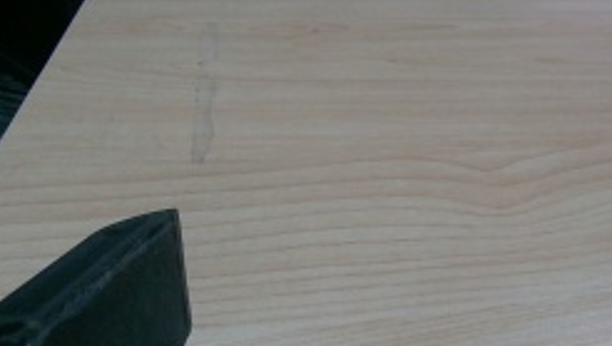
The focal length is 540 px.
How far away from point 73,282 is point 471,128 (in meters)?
0.216

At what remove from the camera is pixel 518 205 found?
0.206 m

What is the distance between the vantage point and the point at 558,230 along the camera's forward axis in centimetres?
19.3

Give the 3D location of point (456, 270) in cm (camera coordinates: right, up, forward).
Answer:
(5.2, -3.3, 17.9)

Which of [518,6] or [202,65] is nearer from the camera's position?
[202,65]

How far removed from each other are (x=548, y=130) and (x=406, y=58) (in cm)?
10.0

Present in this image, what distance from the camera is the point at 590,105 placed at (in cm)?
27.2

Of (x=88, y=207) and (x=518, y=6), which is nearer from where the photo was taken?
(x=88, y=207)

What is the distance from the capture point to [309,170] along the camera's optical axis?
22.8 cm

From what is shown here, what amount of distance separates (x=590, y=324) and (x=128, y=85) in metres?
0.240

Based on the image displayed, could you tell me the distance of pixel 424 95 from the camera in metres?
0.282

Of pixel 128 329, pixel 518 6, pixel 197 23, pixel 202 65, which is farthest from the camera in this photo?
pixel 518 6

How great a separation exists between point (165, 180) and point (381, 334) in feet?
0.366

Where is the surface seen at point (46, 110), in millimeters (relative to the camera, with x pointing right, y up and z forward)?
(-117, 28, 271)

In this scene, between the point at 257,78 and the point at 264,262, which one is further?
the point at 257,78

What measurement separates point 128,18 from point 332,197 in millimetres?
221

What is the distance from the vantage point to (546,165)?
22.8 centimetres

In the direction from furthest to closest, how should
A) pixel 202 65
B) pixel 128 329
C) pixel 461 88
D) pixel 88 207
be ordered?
pixel 202 65 > pixel 461 88 > pixel 88 207 > pixel 128 329

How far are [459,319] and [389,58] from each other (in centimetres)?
19.4

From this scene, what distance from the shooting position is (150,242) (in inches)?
3.25

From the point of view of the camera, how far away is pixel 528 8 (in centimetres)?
39.4

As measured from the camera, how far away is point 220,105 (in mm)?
273

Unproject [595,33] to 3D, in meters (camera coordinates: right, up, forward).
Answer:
(0.200, 0.097, 0.355)
